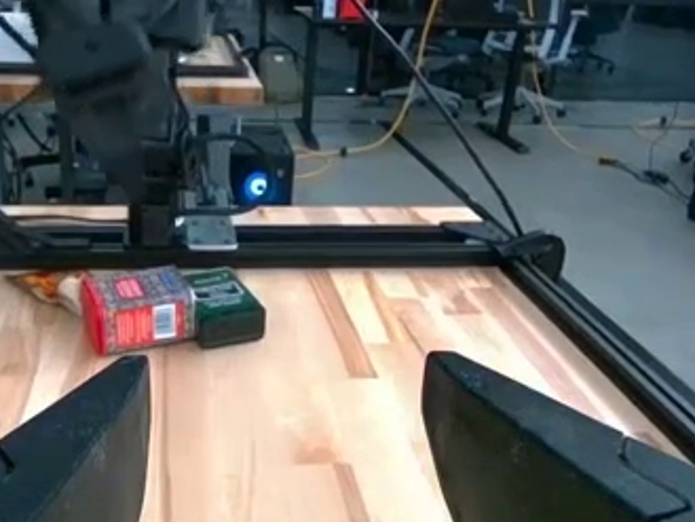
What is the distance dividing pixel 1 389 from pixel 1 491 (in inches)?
19.03

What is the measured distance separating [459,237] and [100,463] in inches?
29.38

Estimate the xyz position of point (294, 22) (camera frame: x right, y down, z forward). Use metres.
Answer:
(-0.362, -1.566, 4.556)

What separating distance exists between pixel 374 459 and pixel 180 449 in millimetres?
130

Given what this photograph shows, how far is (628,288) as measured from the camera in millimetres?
2850

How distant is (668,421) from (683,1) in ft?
16.723

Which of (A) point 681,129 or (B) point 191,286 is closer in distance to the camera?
(B) point 191,286

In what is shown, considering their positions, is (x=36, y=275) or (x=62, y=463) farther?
(x=36, y=275)

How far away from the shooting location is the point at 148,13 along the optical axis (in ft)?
1.409

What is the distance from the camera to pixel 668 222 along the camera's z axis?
360.5 centimetres

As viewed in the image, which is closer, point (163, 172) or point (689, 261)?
point (163, 172)

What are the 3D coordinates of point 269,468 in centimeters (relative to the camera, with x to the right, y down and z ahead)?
(-5.2, 13.5, 44.3)

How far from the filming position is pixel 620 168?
442.0cm

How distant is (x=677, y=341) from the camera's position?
2490 mm

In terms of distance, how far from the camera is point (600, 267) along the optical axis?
9.925ft

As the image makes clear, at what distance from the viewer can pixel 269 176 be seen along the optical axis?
231.3cm

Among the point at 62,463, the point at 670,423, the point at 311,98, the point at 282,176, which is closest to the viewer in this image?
the point at 62,463

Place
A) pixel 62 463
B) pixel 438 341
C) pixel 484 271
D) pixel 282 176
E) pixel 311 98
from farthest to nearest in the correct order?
pixel 311 98 → pixel 282 176 → pixel 484 271 → pixel 438 341 → pixel 62 463

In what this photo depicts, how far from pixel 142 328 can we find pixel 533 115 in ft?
16.928

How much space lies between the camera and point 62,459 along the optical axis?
2.61 inches

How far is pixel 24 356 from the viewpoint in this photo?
52.0 cm

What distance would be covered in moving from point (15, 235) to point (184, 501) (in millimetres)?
379

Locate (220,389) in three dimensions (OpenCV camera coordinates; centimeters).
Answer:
(-9.8, 9.8, 51.5)
